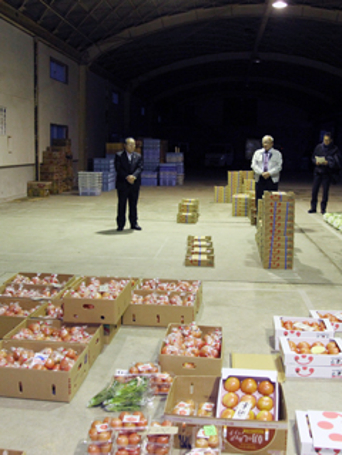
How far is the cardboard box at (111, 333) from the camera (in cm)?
448.4
